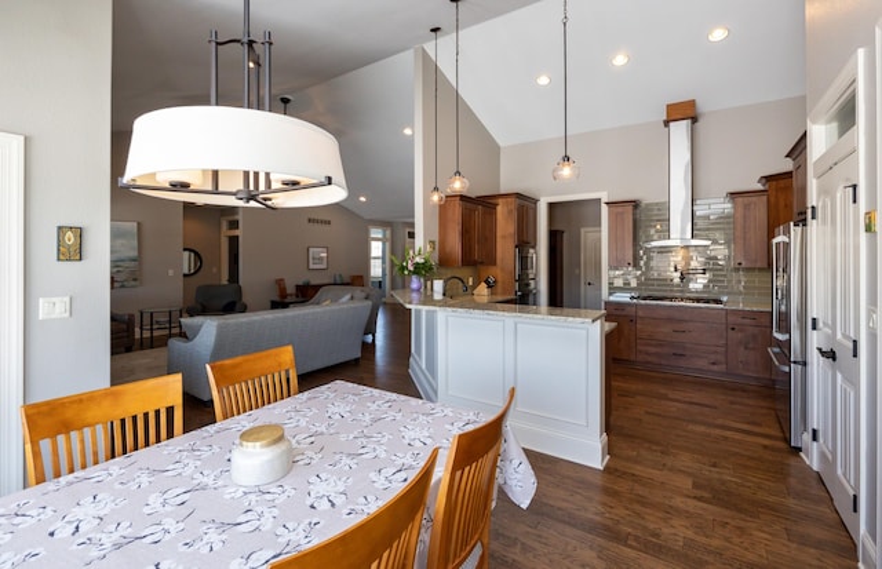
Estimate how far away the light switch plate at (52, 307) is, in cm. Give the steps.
Edge pixels: (38, 307), (70, 307)
Physical size ≈ 18.3 cm
Apparent size = 70 - 38 = 32 px
Focal length ≈ 410 px
Distance from the camera = focal length · physical size / apparent size = 410 · 18.3 / 32 = 234.5 cm
